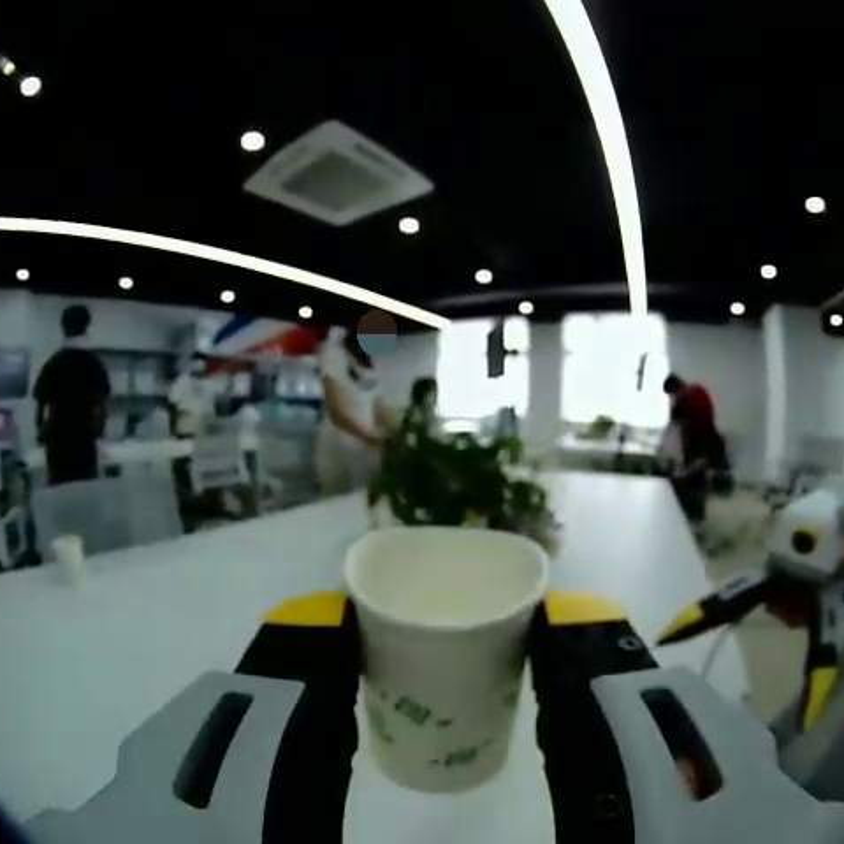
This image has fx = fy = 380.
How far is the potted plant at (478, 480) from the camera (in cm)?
89.1
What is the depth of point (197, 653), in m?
0.40
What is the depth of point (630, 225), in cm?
231.7
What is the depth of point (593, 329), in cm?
545.0
